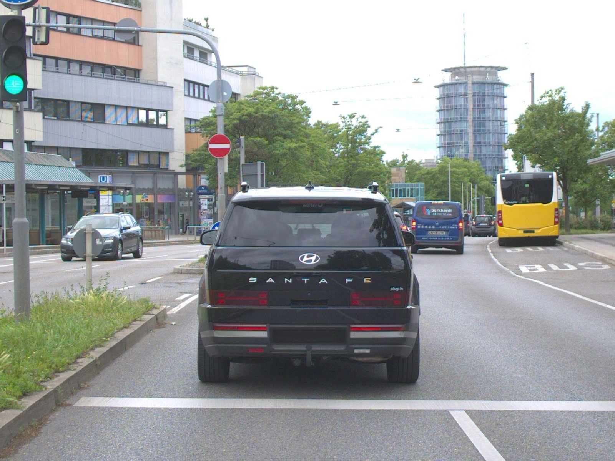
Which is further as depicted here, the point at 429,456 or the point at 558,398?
the point at 558,398

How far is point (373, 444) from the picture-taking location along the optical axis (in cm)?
862

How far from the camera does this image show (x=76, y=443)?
857 centimetres

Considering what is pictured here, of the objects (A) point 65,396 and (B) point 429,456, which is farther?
(A) point 65,396

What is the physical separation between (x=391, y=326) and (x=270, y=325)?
3.00 ft

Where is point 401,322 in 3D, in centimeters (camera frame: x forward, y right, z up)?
(985, 71, -68)

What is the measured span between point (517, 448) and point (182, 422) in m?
2.48

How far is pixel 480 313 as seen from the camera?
19.7m

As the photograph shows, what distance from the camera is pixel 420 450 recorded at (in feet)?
27.5

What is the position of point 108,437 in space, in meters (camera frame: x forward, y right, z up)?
(8.84, -1.34, -1.38)

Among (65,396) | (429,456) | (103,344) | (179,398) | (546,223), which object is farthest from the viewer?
(546,223)

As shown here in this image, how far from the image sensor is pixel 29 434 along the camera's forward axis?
27.9ft

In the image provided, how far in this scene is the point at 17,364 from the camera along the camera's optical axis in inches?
409

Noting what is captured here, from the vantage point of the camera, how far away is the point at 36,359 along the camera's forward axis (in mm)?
10870

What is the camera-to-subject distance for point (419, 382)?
10736 millimetres

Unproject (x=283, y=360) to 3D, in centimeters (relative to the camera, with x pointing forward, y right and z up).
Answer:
(994, -18, -97)

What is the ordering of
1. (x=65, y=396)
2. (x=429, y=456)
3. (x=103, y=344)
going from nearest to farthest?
(x=429, y=456) < (x=65, y=396) < (x=103, y=344)

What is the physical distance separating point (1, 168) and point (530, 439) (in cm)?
5697

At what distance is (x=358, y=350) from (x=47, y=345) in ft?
10.2

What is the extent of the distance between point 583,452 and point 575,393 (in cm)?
272

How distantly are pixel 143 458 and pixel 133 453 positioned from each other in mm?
167

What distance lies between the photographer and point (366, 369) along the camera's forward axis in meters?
10.2

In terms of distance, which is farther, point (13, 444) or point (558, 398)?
point (558, 398)
